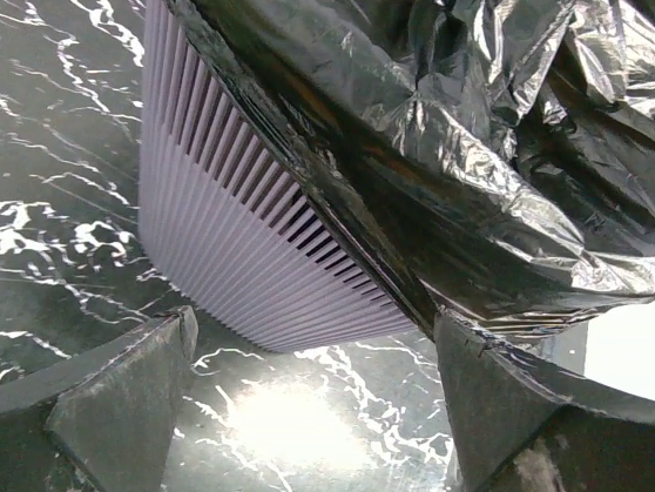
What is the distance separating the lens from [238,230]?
9.07 inches

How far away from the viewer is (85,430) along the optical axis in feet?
0.261

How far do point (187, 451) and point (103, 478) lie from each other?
0.928 ft

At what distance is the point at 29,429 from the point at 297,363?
1.137 feet

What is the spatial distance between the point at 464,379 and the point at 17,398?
96 millimetres

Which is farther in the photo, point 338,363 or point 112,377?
point 338,363

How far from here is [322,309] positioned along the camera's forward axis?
0.252 meters

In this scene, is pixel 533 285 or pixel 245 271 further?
pixel 245 271

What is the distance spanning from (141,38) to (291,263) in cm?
34.6

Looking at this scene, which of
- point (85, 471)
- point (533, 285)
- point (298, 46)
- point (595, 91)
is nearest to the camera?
point (85, 471)

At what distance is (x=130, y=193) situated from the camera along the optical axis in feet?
1.278

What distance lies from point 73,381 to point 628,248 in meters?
0.183

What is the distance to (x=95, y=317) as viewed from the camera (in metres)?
0.343

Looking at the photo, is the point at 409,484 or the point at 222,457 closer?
the point at 222,457

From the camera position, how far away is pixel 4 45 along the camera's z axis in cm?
38.5

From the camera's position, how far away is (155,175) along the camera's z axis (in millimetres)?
253

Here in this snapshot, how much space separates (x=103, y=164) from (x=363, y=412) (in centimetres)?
31.6

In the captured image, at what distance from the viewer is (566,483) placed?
7.1 centimetres

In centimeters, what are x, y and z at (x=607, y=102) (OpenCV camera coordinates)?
(12.2, -6.3, 20.3)

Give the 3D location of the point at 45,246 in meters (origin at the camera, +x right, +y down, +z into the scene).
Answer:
(-0.217, 0.000, 0.345)

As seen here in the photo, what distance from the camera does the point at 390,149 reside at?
143 mm

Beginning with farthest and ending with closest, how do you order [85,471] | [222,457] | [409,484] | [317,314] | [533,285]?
1. [409,484]
2. [222,457]
3. [317,314]
4. [533,285]
5. [85,471]

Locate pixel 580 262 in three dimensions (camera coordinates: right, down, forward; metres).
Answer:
(0.083, 0.006, 0.151)
